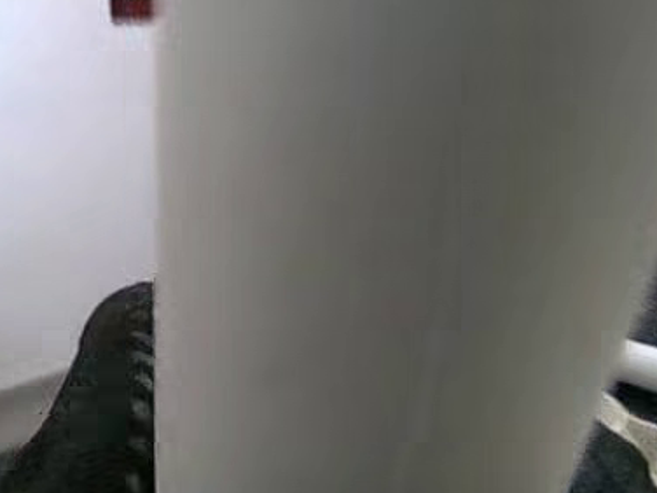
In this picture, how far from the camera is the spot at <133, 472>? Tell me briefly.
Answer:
58 mm, roughly.
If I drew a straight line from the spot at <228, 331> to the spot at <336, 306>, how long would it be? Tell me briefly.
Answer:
~9 mm
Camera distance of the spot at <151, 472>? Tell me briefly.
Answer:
Roughly 59 mm from the viewpoint.
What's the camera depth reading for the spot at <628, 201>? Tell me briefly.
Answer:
About 53 mm.
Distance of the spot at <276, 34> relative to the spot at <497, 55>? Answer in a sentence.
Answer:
They're about 14 mm apart.
